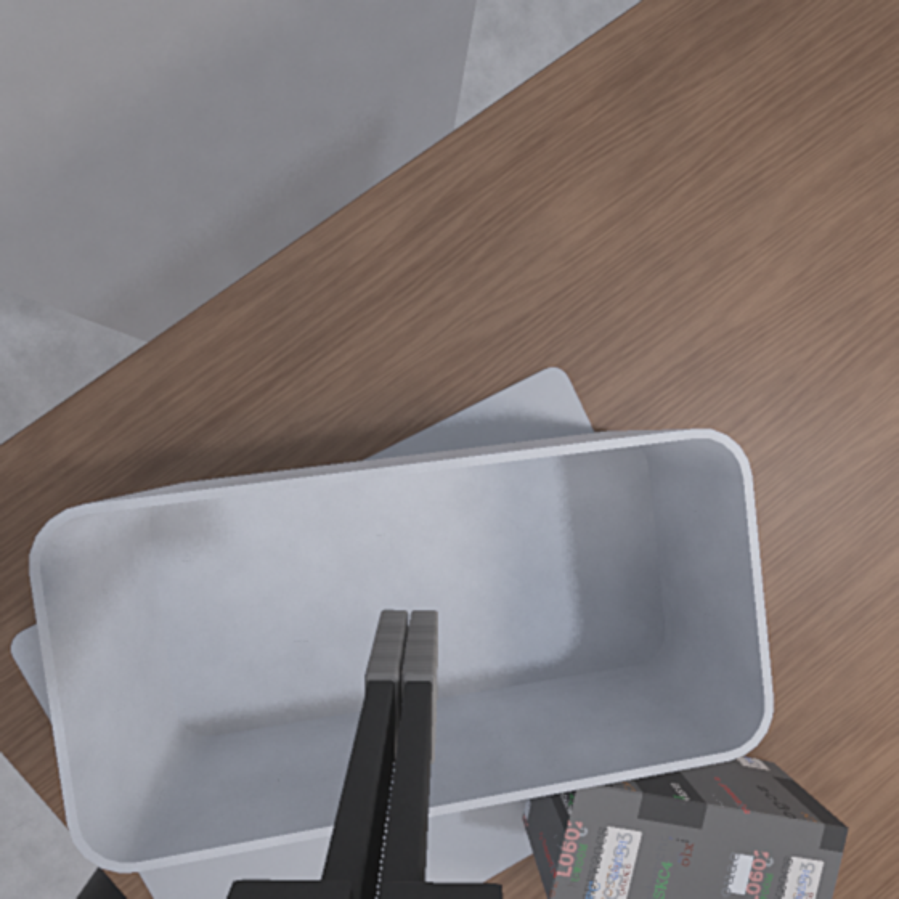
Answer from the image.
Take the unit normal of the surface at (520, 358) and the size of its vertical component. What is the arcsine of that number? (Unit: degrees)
90
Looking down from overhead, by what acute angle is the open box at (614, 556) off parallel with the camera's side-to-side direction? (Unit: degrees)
7
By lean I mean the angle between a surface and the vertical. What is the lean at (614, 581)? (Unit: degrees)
90
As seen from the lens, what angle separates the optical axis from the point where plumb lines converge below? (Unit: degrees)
6
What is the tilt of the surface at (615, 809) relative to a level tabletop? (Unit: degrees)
0
